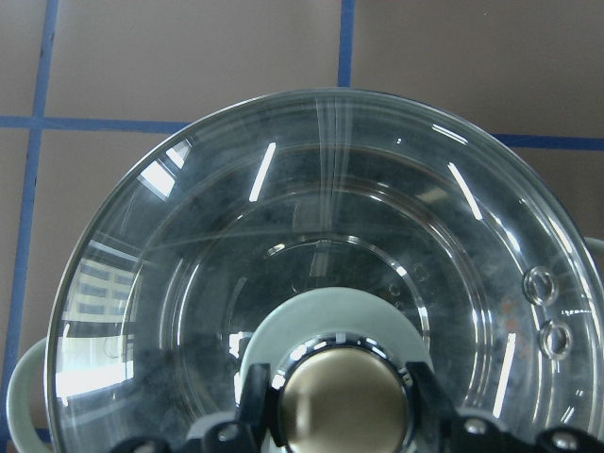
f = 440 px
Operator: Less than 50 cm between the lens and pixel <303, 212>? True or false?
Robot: true
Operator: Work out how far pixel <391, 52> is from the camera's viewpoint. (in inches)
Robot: That's 13.7 in.
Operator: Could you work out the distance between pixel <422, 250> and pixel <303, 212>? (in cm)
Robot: approx 7.0 cm
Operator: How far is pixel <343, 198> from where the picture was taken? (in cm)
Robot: The depth is 24.1 cm.
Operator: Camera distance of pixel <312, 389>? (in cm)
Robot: 14.1 cm from the camera.
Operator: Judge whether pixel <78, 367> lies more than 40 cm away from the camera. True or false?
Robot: false
